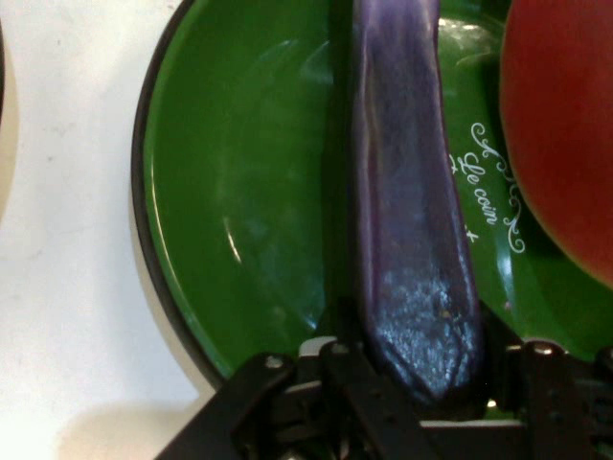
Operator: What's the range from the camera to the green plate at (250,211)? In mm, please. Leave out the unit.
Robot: 215
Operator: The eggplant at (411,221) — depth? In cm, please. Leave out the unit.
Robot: 16.8
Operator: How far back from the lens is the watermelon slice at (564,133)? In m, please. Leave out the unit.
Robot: 0.189
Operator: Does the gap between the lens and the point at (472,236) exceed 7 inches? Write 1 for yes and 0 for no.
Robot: 1
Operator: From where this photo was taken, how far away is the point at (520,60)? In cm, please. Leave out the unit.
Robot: 20.4
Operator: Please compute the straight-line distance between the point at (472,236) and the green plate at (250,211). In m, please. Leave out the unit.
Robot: 0.085
